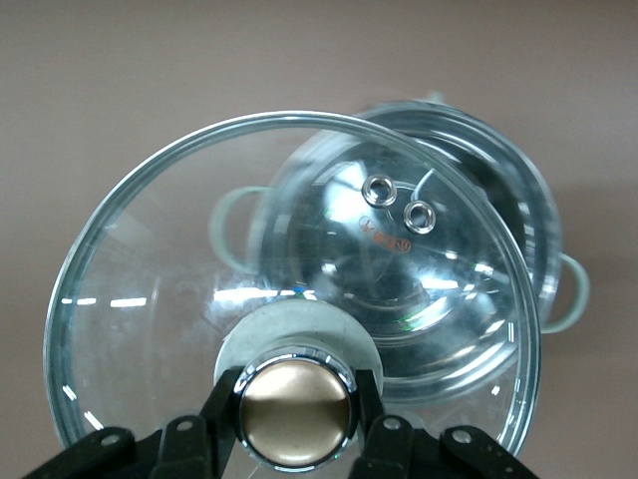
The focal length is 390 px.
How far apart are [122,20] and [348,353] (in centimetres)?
42.7

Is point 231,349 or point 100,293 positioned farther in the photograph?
point 100,293

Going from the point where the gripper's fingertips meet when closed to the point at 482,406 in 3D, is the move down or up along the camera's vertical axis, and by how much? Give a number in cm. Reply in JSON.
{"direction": "down", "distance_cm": 2.2}

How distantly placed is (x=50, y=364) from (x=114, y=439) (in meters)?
0.107

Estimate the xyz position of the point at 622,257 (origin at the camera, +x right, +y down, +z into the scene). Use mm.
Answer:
(343, 16, 437)

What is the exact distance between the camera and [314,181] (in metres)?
0.205

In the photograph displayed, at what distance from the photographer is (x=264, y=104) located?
41.0 cm

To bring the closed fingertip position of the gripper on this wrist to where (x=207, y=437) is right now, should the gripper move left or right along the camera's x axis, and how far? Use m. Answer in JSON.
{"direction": "left", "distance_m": 0.023}

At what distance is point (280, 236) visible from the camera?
21.3 cm

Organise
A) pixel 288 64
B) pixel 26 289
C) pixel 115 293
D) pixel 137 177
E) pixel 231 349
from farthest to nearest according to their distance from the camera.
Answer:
1. pixel 26 289
2. pixel 288 64
3. pixel 115 293
4. pixel 137 177
5. pixel 231 349

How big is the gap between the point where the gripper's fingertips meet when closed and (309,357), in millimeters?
36

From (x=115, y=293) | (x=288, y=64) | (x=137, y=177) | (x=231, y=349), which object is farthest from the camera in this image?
(x=288, y=64)

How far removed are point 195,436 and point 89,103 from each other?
0.421 meters

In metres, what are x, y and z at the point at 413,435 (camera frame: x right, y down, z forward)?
(0.027, 0.056, 0.113)

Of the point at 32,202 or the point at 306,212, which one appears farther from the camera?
the point at 32,202

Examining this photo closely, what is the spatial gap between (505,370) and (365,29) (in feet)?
1.169

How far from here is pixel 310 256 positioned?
21.3 centimetres

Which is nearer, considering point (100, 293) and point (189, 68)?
point (100, 293)

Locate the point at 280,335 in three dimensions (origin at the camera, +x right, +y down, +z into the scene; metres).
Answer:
(-0.017, 0.037, 0.156)

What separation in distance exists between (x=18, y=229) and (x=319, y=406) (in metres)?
0.455

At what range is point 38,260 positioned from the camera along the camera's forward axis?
0.433 metres

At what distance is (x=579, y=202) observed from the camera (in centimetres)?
42.7

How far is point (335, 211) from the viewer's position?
0.207 m

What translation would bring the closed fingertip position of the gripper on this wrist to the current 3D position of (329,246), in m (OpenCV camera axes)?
(0.014, -0.061, 0.047)

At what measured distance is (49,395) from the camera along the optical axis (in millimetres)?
184

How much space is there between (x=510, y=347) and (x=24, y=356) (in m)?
0.518

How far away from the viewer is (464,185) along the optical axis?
18.9 centimetres
